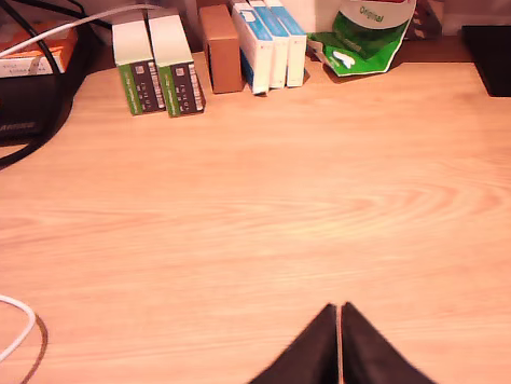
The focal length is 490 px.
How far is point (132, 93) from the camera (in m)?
0.442
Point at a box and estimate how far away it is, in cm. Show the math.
Position in the image: (220, 37)
Opposite edges: (203, 45), (237, 40)
Size in the image = sqrt((237 - 203)^2 + (45 - 40)^2) = 34 px
Physical size ≈ 3.4 cm
Depth = focal length * physical size / size in the image = 490 * 3.4 / 34 = 49.0 cm
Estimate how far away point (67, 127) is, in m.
0.440
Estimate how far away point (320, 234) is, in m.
0.327
